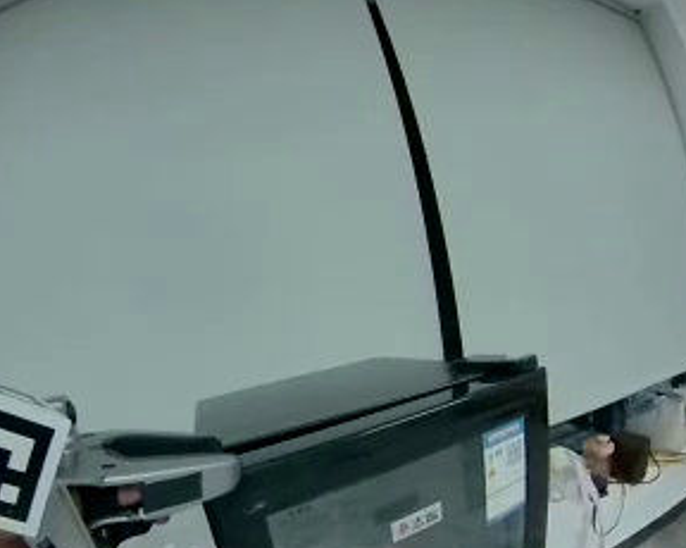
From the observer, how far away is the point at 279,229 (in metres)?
1.045

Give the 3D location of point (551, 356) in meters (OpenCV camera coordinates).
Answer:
(0.766, 0.258, 1.230)

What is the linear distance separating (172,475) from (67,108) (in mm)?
1242

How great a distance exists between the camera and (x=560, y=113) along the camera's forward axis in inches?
55.47

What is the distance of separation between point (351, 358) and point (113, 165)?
902mm

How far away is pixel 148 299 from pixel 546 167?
4.699ft

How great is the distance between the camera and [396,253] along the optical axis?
113.2cm

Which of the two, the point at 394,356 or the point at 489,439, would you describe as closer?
the point at 489,439

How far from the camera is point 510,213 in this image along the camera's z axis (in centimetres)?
125.3

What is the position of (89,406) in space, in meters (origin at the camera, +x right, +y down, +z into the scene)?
(-0.722, 0.338, 0.816)

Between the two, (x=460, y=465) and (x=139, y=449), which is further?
(x=460, y=465)

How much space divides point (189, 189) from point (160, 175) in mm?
95

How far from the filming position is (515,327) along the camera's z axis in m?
1.198

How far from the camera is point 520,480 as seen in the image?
0.362 meters

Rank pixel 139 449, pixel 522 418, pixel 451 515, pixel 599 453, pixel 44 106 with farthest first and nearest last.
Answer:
pixel 599 453, pixel 44 106, pixel 522 418, pixel 451 515, pixel 139 449

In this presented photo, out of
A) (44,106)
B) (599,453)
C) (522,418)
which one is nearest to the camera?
(522,418)

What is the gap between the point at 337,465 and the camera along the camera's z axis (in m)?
0.288

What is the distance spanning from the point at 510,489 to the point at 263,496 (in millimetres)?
294

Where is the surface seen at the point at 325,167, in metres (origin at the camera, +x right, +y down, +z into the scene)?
(-0.049, -0.317, 1.111)

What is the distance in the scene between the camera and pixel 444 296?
1.165m

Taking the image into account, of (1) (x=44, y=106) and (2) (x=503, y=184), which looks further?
(2) (x=503, y=184)

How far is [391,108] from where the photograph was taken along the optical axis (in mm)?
1204

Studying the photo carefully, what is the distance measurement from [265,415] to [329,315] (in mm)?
676
